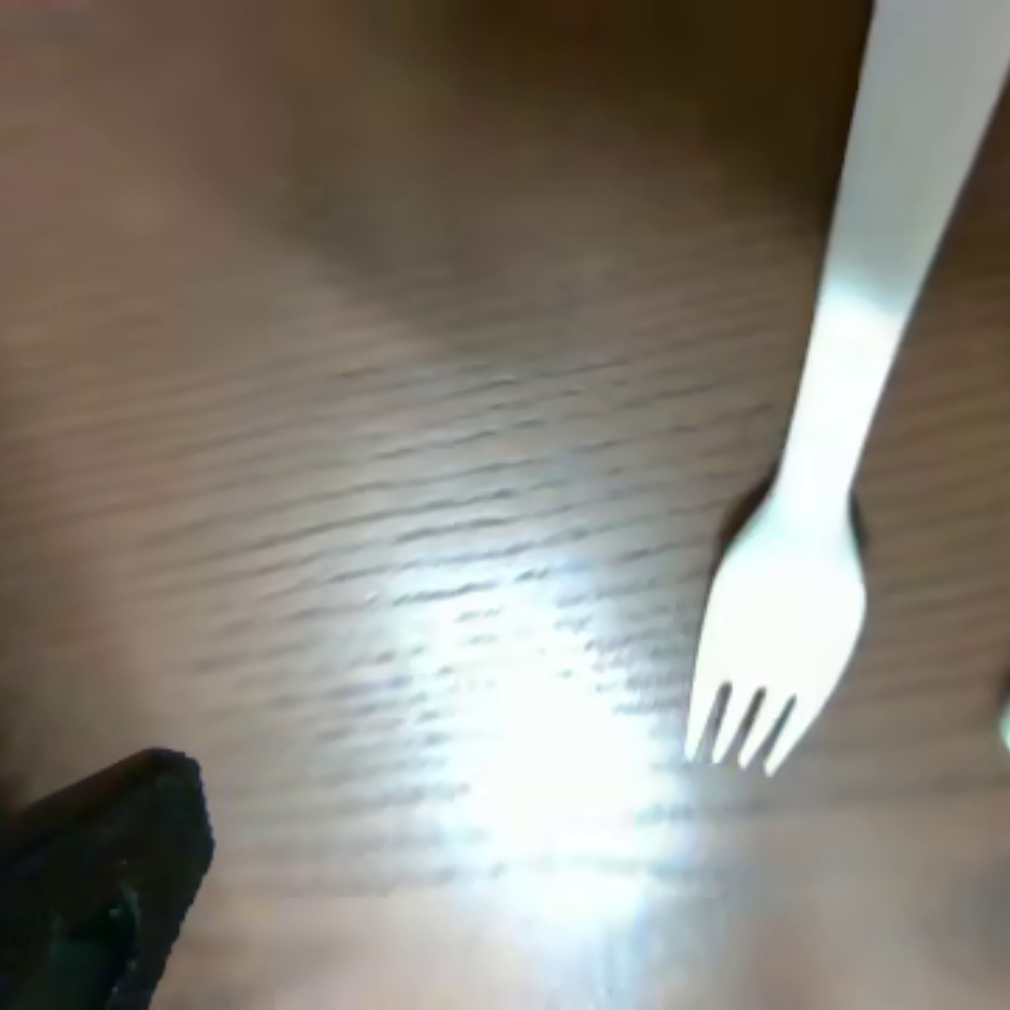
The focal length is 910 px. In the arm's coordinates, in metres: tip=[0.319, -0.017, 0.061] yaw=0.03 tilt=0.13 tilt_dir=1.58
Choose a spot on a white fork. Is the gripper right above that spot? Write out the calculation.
White fork: pixel (786, 593)
Where the gripper would land: (626, 577)
Offset right in the image ≈ 0.029 m
Offset up in the image ≈ -0.002 m
Image right, in the arm's axes = (cos(yaw), sin(yaw)) = (cos(0.03), sin(0.03)) = (1.000, 0.030)
Image up, in the arm's axes = (-sin(yaw), cos(yaw)) = (-0.030, 1.000)
Move = offset right × image right + offset up × image up = 0.029 × (1.000, 0.030) + (-0.002) × (-0.030, 1.000) = (0.029, -0.001) m
New position = tip + move = (0.319, -0.017) + (0.029, -0.001) = (0.348, -0.018) m
Distance to move = √(0.029² + (-0.001)²) = 0.029 m
Lined up (within 0.02 m)? 0.029 ≥ 0.02, so no
